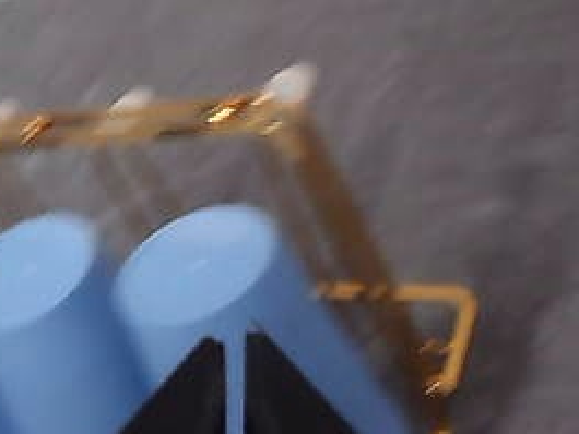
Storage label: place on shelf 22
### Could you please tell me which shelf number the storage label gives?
The label gives shelf 22.

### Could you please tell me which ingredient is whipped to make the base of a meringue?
Egg whites

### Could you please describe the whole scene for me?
Smooth, rounded blue objects sit side by side in a gold-toned metal frame with pale tips, resting against a plain grey-brown surface. Dark gripper fingers reach in from the bottom edge, and the picture is somewhat blurred.

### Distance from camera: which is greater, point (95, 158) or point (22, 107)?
Point (22, 107)

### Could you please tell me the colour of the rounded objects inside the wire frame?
Light blue

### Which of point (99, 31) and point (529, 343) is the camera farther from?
Point (99, 31)

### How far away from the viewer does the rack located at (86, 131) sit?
35.8 cm

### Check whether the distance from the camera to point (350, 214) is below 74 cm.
Yes

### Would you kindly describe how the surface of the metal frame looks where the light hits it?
Shiny, with bright glints

